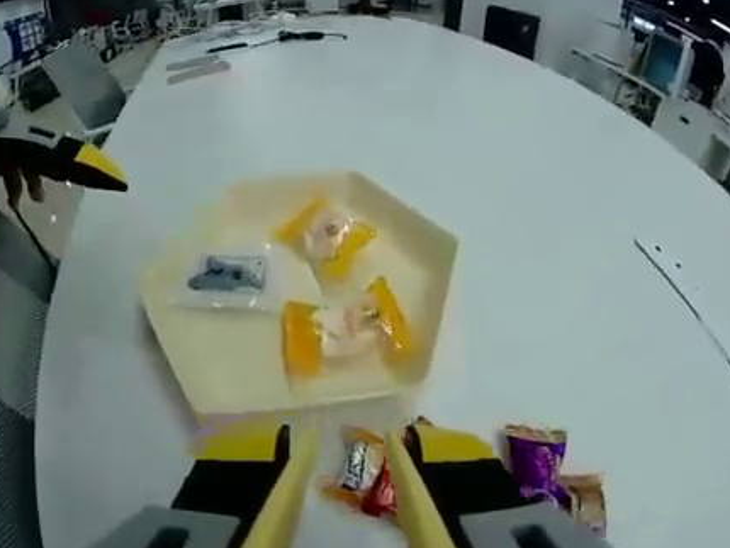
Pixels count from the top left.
viewer distance to the spot at x=236, y=464: 7.7 cm.
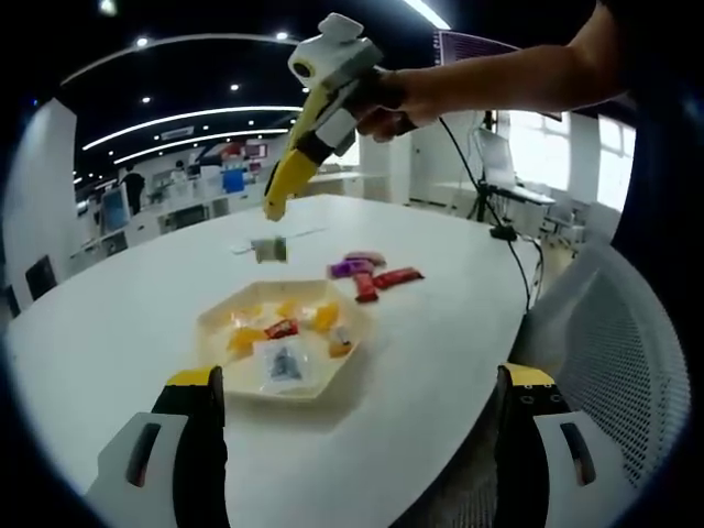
viewer distance to the large white oval counter at x=462, y=331: 27.4 cm.
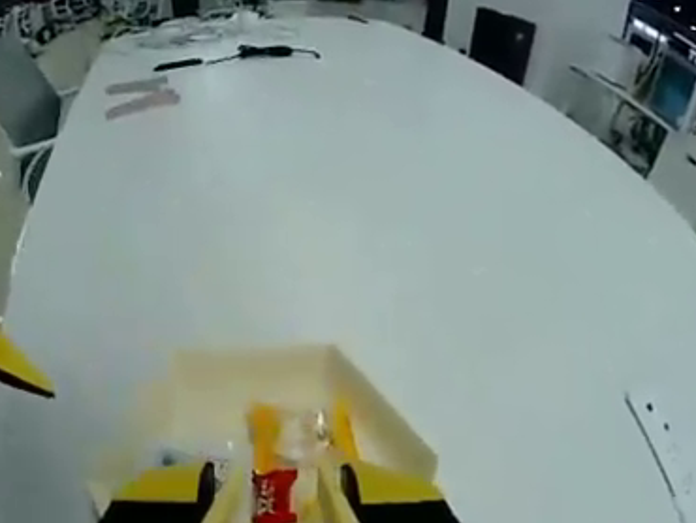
viewer distance to the red candy at x=273, y=495: 21.2 cm.
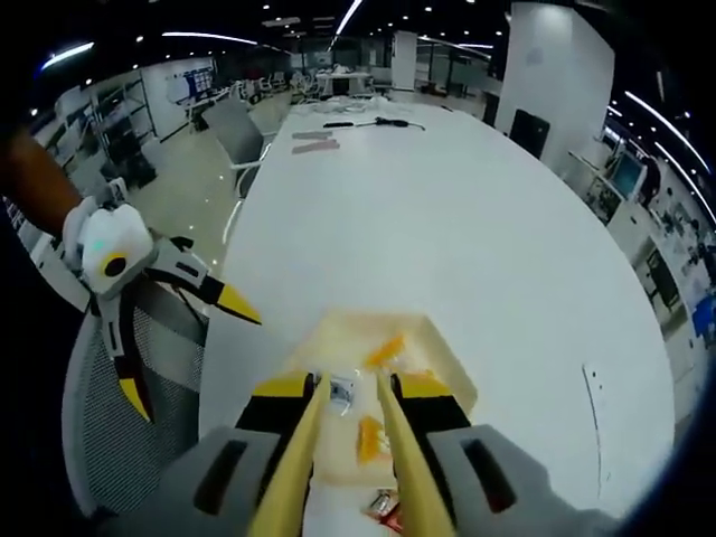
viewer distance to the tray at x=442, y=358: 24.4 cm.
